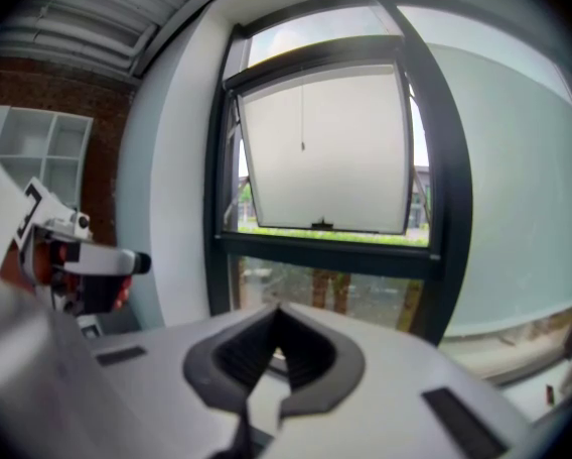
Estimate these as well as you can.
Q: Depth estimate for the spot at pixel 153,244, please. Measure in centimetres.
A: 43.9
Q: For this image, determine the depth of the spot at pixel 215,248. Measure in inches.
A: 26.7
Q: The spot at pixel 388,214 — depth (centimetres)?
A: 65.1
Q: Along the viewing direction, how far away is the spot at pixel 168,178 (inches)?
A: 18.8
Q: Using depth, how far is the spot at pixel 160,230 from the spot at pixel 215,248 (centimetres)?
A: 26.6
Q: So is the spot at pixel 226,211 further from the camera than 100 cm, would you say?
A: no
